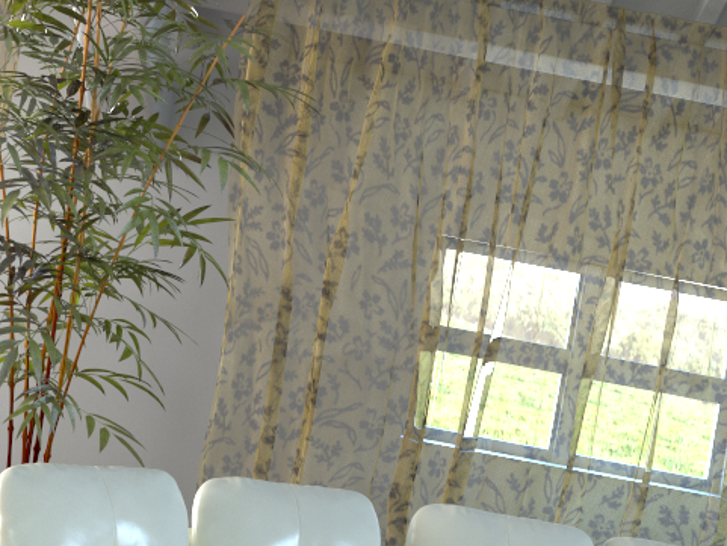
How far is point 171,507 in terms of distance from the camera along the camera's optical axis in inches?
122

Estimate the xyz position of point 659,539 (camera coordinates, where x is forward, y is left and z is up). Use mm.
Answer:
(10382, -2270, -2032)

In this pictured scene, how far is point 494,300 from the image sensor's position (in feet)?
35.9

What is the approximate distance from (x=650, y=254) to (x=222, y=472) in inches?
155

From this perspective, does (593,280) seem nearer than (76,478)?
No

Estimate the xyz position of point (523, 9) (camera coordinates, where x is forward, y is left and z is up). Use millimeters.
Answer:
(11203, -1352, 2219)

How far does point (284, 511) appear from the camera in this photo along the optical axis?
324 centimetres

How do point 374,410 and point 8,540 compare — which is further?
point 374,410

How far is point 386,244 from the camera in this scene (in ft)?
37.0

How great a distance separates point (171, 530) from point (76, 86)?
1449 millimetres

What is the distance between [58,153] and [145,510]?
131 inches

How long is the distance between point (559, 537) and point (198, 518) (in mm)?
893

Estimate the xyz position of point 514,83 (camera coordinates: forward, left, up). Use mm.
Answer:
(11337, -1287, 1609)

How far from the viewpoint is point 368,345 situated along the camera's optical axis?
11.1 metres

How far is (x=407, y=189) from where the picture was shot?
446 inches

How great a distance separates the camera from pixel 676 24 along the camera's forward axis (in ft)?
35.7

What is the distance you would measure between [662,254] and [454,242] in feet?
5.63

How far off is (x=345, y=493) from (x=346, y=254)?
7924mm

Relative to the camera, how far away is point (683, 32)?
10.9 m

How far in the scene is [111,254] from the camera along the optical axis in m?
4.23

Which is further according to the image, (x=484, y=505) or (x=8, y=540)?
(x=484, y=505)

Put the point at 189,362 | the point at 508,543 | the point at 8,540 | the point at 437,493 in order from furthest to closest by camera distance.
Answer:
the point at 437,493 > the point at 189,362 > the point at 508,543 > the point at 8,540

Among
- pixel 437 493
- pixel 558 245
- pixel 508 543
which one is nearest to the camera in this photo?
pixel 508 543
